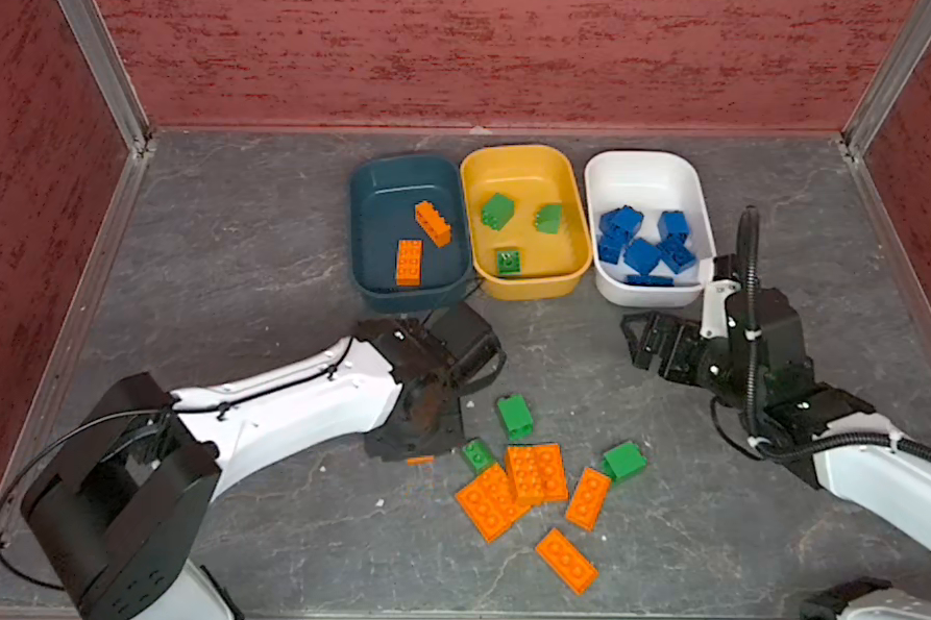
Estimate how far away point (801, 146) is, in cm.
122.6
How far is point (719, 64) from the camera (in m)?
1.16
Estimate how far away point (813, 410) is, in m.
0.65
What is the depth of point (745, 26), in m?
1.10
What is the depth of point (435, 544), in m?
0.84
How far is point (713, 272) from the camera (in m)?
0.82
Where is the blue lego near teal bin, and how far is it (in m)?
(642, 256), 1.070 m
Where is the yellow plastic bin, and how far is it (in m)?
(531, 238), 1.110 m
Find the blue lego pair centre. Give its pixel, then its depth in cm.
(616, 228), 104.9 cm
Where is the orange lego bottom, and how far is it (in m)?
(556, 548), 0.831 m
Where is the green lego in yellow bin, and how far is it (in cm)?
(498, 211), 111.7 cm
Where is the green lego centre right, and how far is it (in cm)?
(517, 418), 90.5 cm
